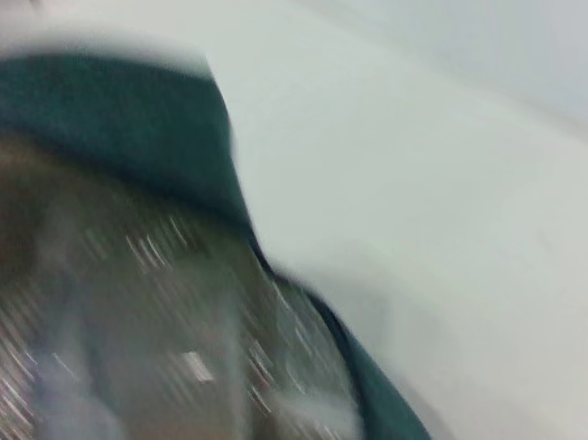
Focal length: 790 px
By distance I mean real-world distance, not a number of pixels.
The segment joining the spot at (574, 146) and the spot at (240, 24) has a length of 0.28m.
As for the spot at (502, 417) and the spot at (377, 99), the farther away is the spot at (377, 99).
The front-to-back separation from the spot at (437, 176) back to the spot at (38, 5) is 0.26m.
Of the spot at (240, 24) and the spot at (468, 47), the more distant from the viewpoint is the spot at (240, 24).
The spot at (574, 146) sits 0.44m from the camera.
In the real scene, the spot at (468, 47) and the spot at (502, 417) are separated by 0.25m, point to point.
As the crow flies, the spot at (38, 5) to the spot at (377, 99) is 0.36m.
